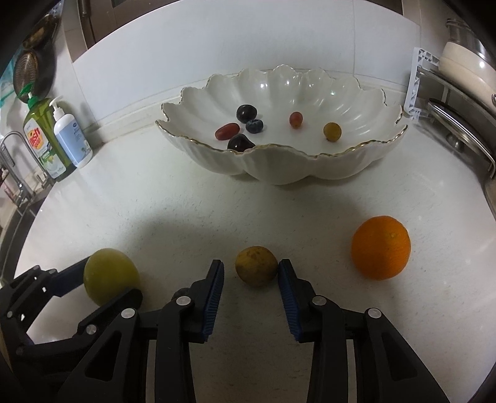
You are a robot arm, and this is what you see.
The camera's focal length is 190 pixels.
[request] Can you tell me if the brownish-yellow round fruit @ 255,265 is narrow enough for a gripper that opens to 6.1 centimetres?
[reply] yes
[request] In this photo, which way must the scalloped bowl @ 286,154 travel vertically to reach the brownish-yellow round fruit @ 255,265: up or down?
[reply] down
